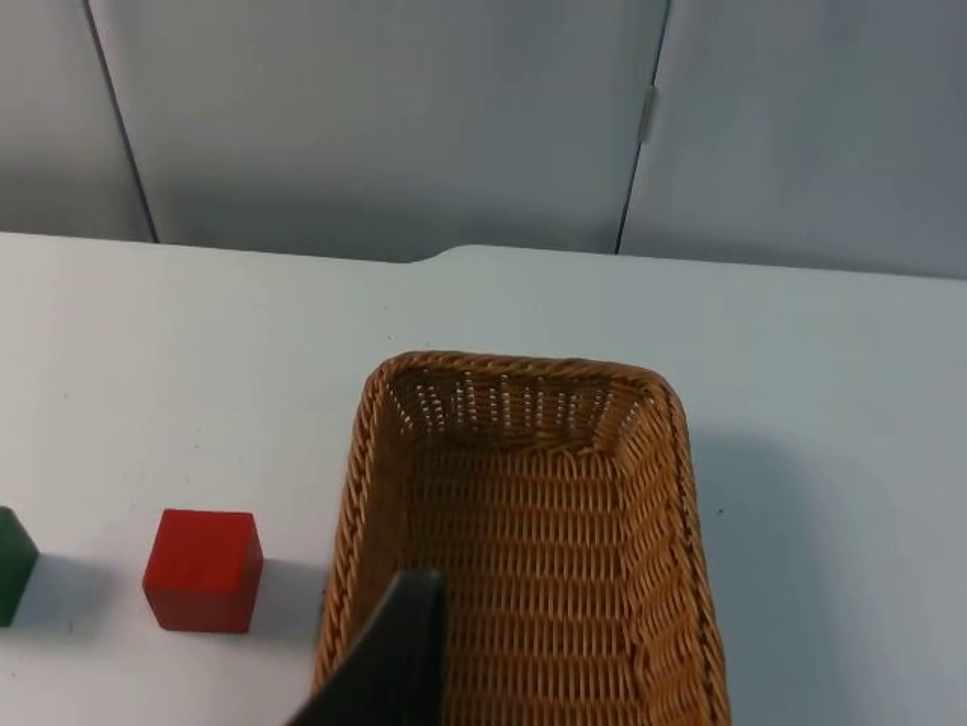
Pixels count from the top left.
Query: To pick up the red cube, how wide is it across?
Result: roughly 0.07 m
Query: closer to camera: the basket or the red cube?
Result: The red cube.
